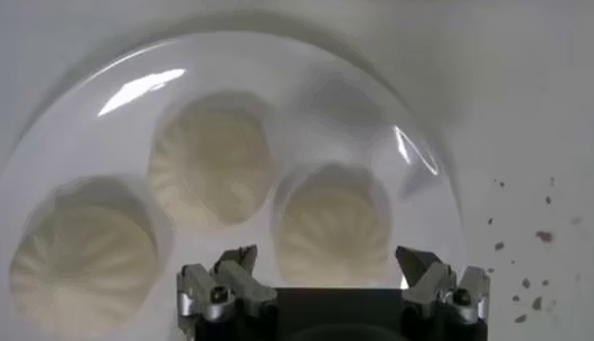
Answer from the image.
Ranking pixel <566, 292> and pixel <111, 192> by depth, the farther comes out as pixel <566, 292>.
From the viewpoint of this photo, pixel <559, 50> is 11.5 inches away.
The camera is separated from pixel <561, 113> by 11.6 inches.
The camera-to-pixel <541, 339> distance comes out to 11.6 inches.
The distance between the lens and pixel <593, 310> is 11.8 inches.
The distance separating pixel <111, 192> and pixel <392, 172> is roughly 7.5 inches.
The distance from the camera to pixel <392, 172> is 10.4 inches.
